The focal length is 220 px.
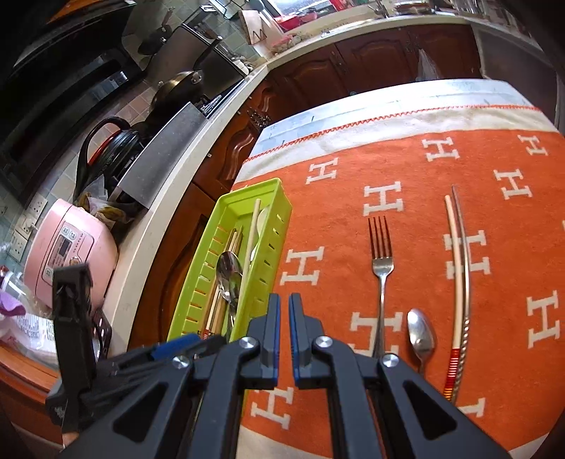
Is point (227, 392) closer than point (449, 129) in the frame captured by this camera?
Yes

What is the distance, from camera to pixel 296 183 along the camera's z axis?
0.311 m

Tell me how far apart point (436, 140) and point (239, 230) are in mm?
312

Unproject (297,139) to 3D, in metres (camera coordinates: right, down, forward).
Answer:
(0.027, -0.196, 0.378)

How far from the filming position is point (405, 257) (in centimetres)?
17.5

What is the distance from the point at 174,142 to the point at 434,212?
537 millimetres

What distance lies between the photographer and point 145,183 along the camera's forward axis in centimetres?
37.1

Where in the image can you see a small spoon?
(420, 335)

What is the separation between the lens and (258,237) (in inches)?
10.89

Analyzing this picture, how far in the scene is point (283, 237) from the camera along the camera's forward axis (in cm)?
26.4

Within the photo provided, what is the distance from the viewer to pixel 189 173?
412 millimetres

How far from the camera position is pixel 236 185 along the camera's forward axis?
40.8 cm

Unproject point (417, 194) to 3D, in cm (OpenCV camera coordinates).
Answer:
(14.5, -5.3, 19.6)

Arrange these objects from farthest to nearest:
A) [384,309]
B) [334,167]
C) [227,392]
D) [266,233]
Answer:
[334,167] → [266,233] → [384,309] → [227,392]

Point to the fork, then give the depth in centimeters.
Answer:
[381,261], 18.7 centimeters

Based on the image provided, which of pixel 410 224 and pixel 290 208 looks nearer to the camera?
pixel 410 224

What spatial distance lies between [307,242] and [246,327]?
0.381ft

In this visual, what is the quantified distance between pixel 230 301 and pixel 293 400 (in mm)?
136

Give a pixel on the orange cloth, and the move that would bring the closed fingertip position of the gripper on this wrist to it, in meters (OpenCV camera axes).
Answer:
(335, 198), offset (0.063, -0.092, 0.128)

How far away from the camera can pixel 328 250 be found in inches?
8.91
